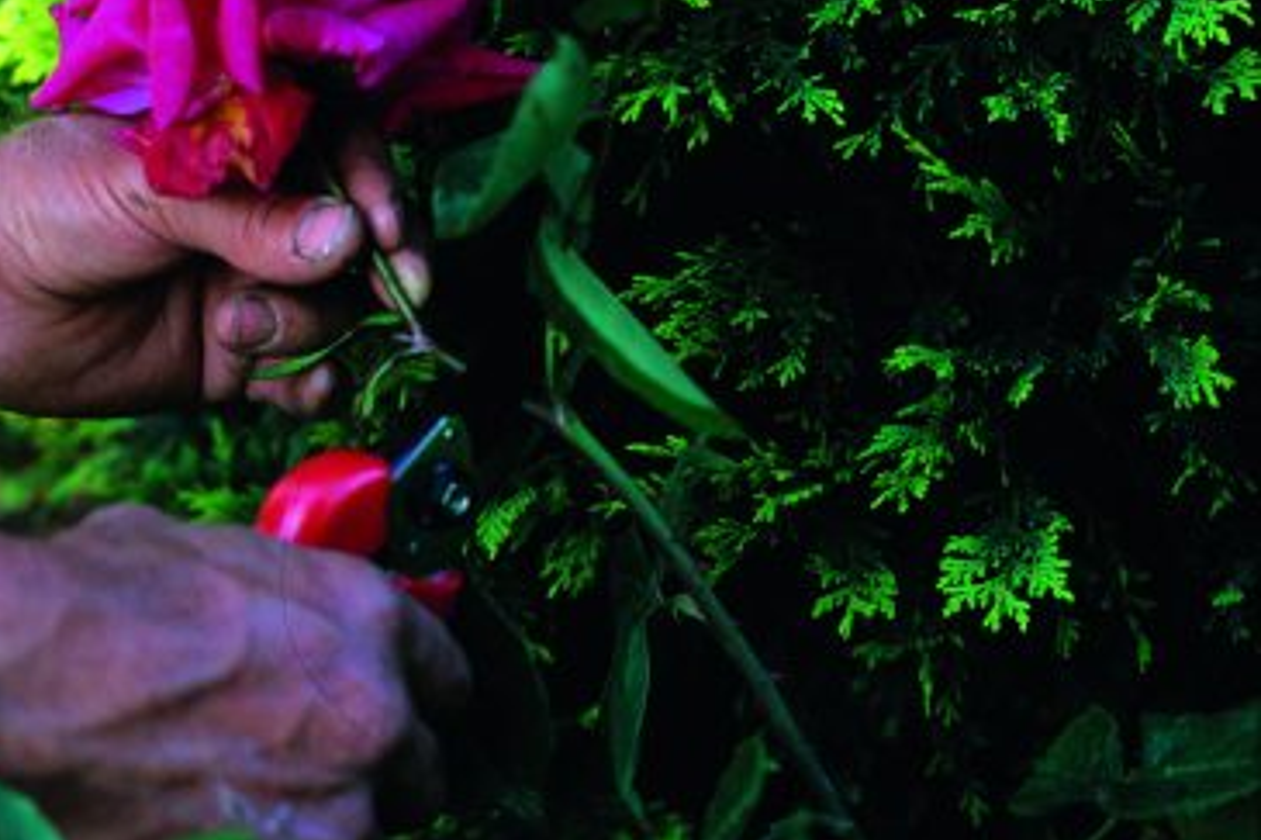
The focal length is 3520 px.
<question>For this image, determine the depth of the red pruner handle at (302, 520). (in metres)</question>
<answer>1.019 m</answer>
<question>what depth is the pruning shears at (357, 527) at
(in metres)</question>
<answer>1.019 m</answer>
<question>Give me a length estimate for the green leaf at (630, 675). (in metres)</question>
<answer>0.073 m</answer>
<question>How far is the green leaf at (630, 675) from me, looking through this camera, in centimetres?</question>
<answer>96.3 cm</answer>
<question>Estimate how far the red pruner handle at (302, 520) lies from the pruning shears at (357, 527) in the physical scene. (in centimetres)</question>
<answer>1.6 cm</answer>
